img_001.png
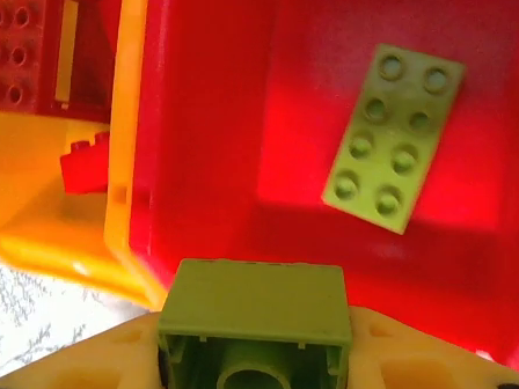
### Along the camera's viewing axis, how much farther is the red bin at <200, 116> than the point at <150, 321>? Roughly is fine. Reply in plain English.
Roughly 7 cm.

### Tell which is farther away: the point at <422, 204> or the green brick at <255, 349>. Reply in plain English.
I'd go with the point at <422, 204>.

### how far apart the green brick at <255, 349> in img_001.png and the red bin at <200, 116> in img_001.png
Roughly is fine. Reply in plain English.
Best guess: 10 cm.

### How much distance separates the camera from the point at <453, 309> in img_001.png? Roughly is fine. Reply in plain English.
About 16 cm.

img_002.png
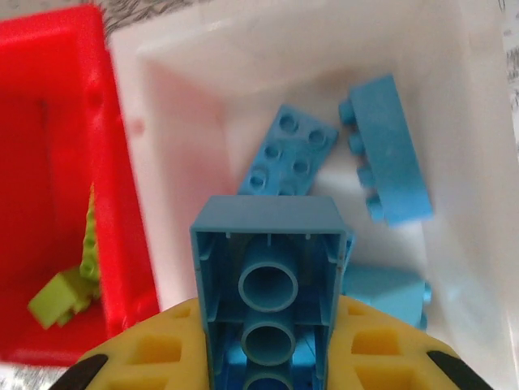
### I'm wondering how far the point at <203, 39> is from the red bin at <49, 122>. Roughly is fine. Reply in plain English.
That's roughly 16 cm.

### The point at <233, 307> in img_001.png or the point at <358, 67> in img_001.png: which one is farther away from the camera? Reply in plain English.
The point at <358, 67> in img_001.png is further away.

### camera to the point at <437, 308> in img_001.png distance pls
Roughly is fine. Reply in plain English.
The point at <437, 308> in img_001.png sits about 16 cm away.

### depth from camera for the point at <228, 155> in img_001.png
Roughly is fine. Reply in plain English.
18 cm.

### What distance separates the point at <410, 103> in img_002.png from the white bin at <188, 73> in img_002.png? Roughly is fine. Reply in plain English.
The distance is about 10 cm.

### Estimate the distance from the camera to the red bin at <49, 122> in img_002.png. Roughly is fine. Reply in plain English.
That's 21 cm.

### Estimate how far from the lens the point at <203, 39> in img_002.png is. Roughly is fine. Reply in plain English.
Depth: 11 cm.

